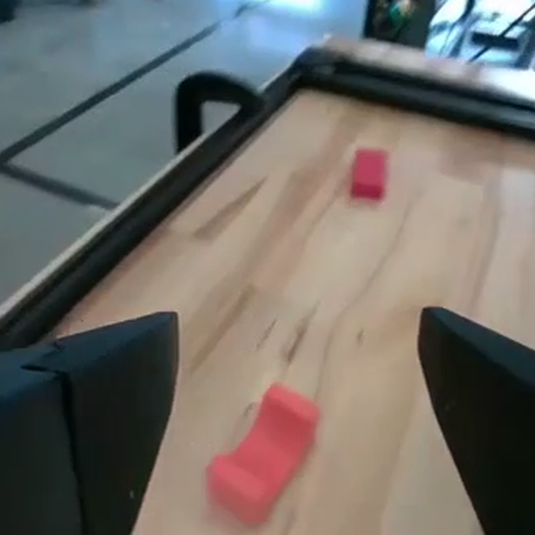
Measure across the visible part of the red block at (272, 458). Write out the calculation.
True size: about 3.2 cm
Endpoints: (243, 440), (296, 474)
Size in pixels = sqrt((296 - 243)^2 + (474 - 440)^2) = 63 px
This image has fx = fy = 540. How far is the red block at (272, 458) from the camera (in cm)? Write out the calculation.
Distance from the camera = focal length * true size / size in pixels = 540 * 3.2 / 63 = 27.4 cm
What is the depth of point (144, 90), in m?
2.516
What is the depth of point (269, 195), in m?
0.476
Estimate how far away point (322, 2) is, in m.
3.500
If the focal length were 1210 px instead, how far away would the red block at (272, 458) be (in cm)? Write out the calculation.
Distance from the camera = focal length * true size / size in pixels = 1210 * 3.2 / 63 = 61.5 cm
